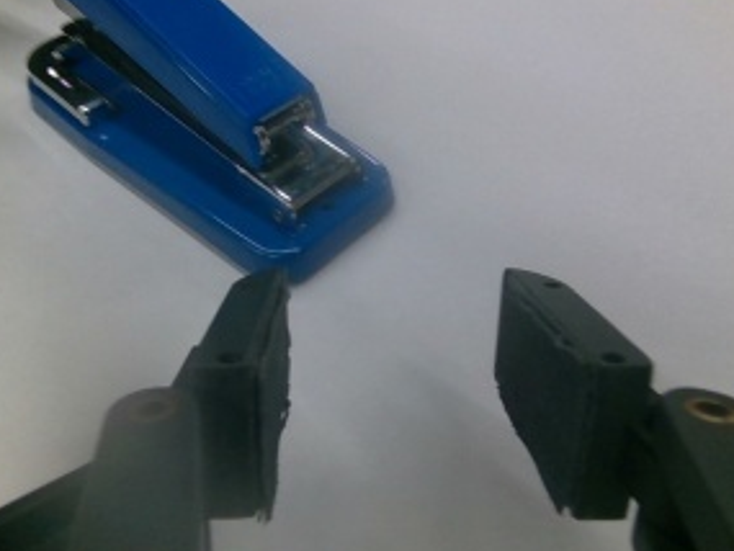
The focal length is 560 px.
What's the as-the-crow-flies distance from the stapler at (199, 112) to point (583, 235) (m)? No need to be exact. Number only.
0.11
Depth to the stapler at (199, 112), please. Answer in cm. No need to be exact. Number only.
14
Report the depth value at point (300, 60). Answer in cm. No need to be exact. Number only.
21
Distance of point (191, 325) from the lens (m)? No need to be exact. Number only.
0.14
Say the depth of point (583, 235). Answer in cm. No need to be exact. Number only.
16
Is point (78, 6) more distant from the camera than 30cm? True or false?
False.
